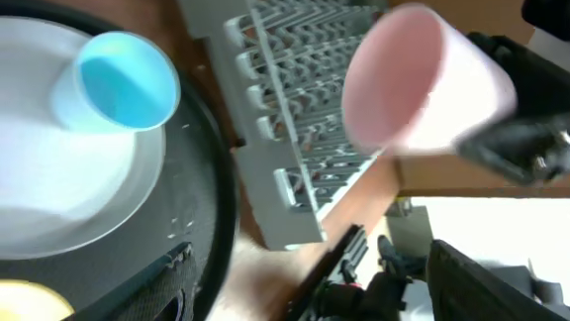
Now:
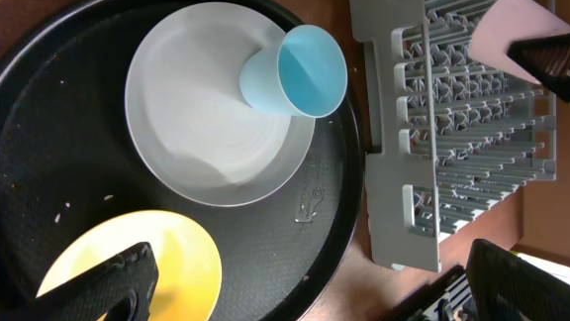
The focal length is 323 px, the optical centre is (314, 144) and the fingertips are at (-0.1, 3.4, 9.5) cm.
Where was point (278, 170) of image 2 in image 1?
[133, 192]
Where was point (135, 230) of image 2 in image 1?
out of view
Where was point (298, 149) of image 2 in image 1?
[150, 164]
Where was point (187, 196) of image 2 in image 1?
[14, 254]
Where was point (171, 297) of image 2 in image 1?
out of view
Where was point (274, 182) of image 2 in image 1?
[130, 205]
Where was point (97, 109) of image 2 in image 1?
out of view
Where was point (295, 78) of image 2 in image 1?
[120, 91]
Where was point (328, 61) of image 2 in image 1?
[147, 68]
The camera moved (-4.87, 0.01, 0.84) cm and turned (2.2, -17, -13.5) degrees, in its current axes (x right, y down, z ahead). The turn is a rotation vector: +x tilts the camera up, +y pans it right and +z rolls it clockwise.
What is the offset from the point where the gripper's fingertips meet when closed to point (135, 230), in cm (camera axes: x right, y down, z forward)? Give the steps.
Match in image 1: out of view, so can't triangulate
Estimated depth ≈ 25.6 cm
Right of the camera ≈ -14.4 cm
Down from the camera ≈ 6.9 cm
From the fingertips = (right, down, depth) - fingertips = (-14.4, 6.9, 25.6) - (-0.1, 3.4, 9.5) = (-14.3, 3.5, 16.1) cm
If I closed now, would that point be between the fingertips? no
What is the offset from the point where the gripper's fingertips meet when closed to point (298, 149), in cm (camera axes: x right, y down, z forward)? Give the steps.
Match in image 1: (150, 164)
Lens distortion: small
With the camera's turn undone = (150, 164) rotated by (-2.2, 17, 13.5) degrees = (255, 149)
Disparity in x = 255 - 298 = -43 px
Pixels from centre = 255 - 314 = -59 px
Depth = (focal length · move right - pixels from centre · move ahead) / disparity = (323 · (-4.87) - (-59) · 0.84) / (-43) = (-1573.01 - (-49.56)) / (-43) = -1523.45 / (-43) = 35.4 cm
Right of the camera = (x - centre x) · depth / focal length = (298 - 314) · 35.4 / 323 = -1.8 cm
Down from the camera = (y - centre y) · depth / focal length = (149 - 144) · 35.4 / 323 = 0.5 cm
From the fingertips = (right, down, depth) - fingertips = (-1.8, 0.5, 35.4) - (-0.1, 3.4, 9.5) = (-1.7, -2.9, 25.9) cm
If I closed now, would that point be between the fingertips? no
